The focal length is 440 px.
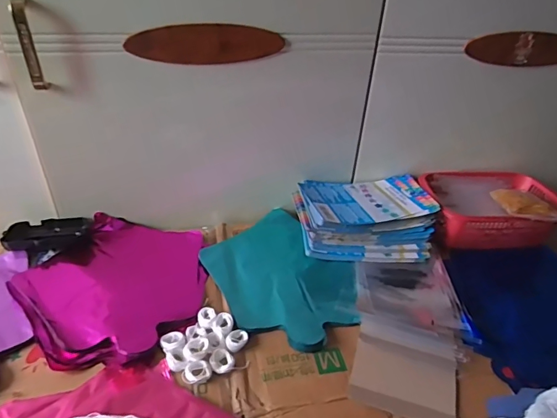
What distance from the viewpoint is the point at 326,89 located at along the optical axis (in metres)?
0.678

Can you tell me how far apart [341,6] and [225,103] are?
0.227 metres

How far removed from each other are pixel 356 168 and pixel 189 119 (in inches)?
11.21

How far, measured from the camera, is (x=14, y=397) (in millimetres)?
465

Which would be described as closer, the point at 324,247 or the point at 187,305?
the point at 187,305

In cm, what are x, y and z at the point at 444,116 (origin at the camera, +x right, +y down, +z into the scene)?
(28.1, -15.7, 73.3)

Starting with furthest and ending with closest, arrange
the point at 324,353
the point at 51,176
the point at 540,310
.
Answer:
the point at 540,310 > the point at 51,176 > the point at 324,353

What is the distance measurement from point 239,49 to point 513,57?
0.419 m

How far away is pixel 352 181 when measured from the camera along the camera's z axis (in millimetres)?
752

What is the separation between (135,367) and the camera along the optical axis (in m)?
0.493

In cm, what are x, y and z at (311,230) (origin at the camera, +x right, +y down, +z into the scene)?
(4.9, 3.1, 63.8)

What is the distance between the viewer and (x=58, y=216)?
2.221 feet

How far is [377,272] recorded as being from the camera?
0.643 metres

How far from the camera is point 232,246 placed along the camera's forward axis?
0.672m

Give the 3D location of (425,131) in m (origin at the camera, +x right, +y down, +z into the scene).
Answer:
(0.257, -0.135, 0.756)

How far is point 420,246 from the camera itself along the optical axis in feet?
2.200

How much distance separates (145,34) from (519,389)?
61.0 cm

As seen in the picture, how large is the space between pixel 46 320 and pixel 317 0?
21.59 inches

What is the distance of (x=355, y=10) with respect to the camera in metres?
0.602

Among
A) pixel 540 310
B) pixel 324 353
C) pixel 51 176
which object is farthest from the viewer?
pixel 540 310

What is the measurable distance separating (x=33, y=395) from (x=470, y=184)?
0.707 meters

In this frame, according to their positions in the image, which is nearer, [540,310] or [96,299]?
[96,299]

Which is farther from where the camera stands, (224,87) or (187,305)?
(224,87)
